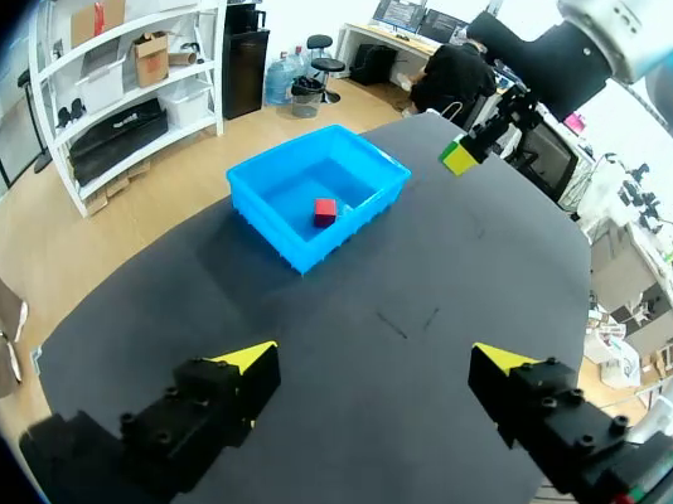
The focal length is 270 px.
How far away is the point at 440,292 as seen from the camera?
359 millimetres

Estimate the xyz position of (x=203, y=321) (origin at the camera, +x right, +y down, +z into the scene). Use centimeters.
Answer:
(-16.1, 8.2, 28.1)

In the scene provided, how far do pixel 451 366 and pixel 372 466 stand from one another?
0.539 ft

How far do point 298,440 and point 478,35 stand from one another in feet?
1.326

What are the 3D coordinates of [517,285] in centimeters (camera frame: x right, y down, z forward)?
(32.0, 6.2, 39.2)

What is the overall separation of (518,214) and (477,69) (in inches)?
57.08

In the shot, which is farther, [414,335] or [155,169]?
[155,169]

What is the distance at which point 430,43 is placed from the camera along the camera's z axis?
6.377ft

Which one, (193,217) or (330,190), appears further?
(330,190)

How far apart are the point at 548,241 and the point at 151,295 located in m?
0.780

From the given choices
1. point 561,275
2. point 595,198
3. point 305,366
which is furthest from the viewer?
point 595,198

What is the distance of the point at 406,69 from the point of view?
2390 mm

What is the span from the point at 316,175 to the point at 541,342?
48.8 cm

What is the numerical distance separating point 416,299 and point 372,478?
0.790 ft

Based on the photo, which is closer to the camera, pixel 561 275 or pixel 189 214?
pixel 561 275

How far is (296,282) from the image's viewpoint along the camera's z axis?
33.3 cm

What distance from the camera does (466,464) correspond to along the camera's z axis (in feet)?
0.715

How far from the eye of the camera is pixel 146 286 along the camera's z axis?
0.940 ft

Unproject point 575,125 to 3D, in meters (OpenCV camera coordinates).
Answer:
(2.270, -1.270, 1.564)

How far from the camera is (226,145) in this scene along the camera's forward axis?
156.1 cm

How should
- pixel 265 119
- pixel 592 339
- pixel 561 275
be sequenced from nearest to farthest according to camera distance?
pixel 561 275 < pixel 592 339 < pixel 265 119

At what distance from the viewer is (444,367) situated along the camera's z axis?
0.968ft

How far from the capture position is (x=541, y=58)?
0.107 metres
